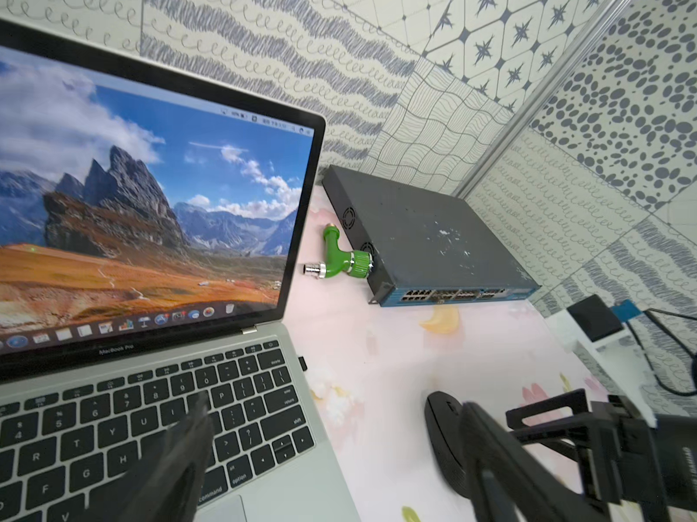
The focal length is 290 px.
How far away from the viewer does the point at (162, 183) sit?
(1) 11.8 cm
(2) 19.6 cm
2
Between the point at (521, 365) and the point at (52, 145), what's the distance?
(1) 93.9 cm
(2) 63.1 cm
2
Identify whichever of the point at (80, 78) and the point at (413, 439) lies farther from the camera.
(1) the point at (80, 78)
(2) the point at (413, 439)
2
Tell me which of the point at (521, 365) and the point at (52, 145) is more distant from the lens.
(1) the point at (521, 365)
(2) the point at (52, 145)
1
The point at (515, 249) or the point at (103, 49): which one is farther away from the camera?
(1) the point at (103, 49)
(2) the point at (515, 249)
2
